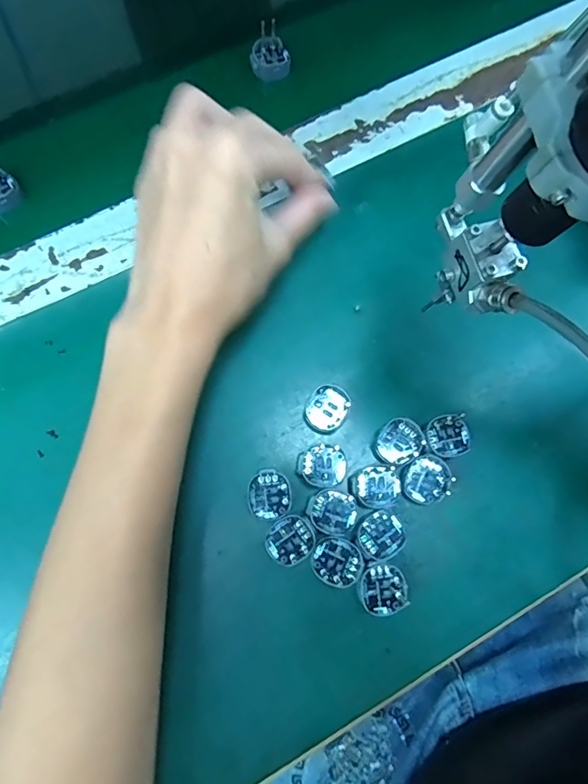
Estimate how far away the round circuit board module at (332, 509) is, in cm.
26.5
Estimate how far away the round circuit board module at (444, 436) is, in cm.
27.8
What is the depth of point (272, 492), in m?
0.264
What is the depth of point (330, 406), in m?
0.278
